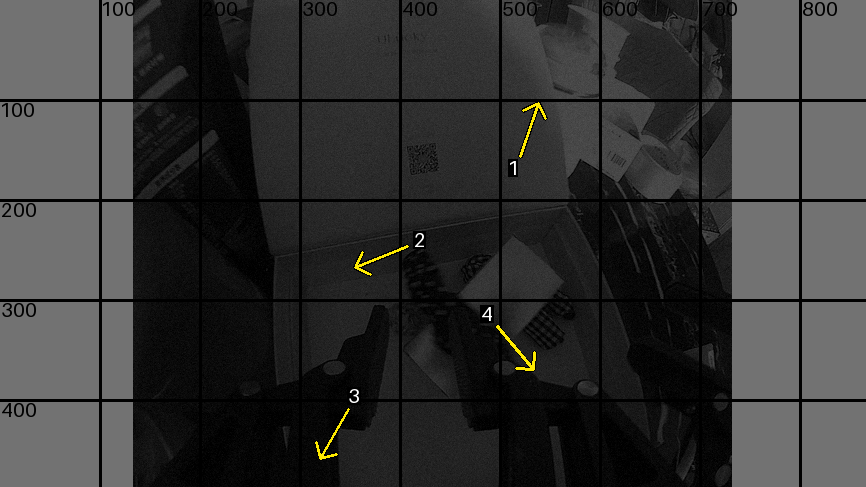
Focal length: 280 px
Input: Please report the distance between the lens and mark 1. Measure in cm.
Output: 17.9
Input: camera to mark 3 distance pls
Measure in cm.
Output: 4.4
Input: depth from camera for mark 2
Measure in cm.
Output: 20.4
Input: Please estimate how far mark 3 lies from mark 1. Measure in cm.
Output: 22.7
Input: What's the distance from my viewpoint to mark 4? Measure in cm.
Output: 19.1
